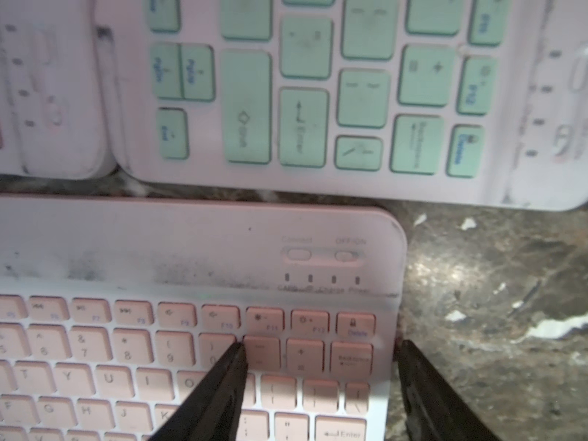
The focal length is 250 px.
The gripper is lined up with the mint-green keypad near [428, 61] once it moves 2.9 cm right and 9.2 cm up.
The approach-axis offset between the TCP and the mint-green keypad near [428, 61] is 1.5 cm.
